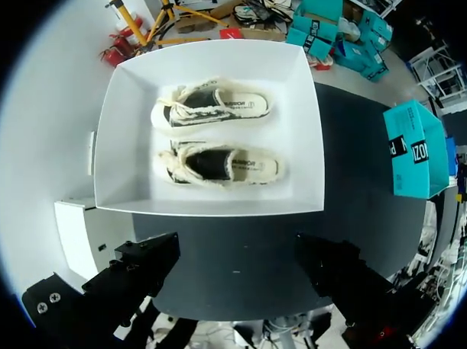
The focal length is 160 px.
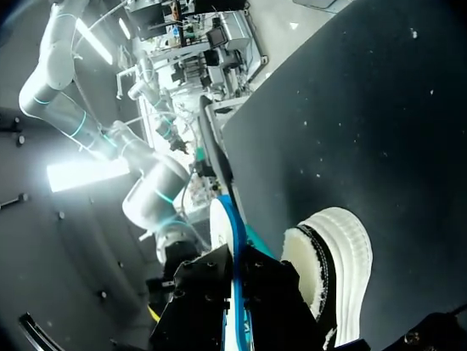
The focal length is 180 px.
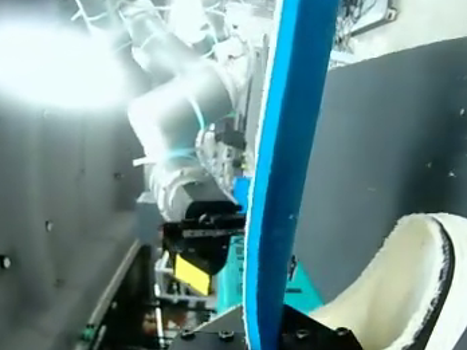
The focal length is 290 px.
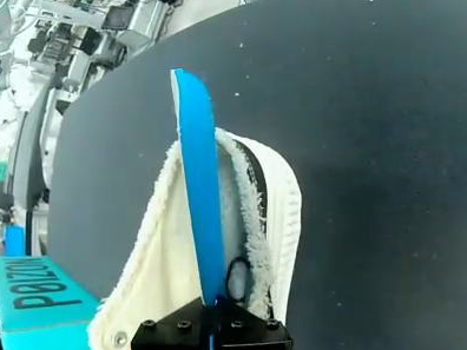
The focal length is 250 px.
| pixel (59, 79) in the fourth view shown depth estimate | 985 millimetres |
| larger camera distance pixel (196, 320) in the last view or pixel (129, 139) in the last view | pixel (129, 139) in the last view |
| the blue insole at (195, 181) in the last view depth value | 100 millimetres |
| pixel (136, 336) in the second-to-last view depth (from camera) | 3362 millimetres |
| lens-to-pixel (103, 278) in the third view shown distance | 3724 millimetres |
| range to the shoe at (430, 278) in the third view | 129 millimetres |
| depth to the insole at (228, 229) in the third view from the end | 108 millimetres |
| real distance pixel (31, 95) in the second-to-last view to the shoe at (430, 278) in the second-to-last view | 3349 millimetres |
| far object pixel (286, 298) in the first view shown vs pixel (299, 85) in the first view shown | pixel (286, 298) in the first view shown |
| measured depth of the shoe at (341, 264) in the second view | 100 millimetres |
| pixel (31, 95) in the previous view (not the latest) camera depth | 2384 millimetres |
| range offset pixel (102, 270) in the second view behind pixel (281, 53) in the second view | 873 millimetres |
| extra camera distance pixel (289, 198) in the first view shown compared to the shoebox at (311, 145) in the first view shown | 98 millimetres |
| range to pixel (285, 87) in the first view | 336 millimetres |
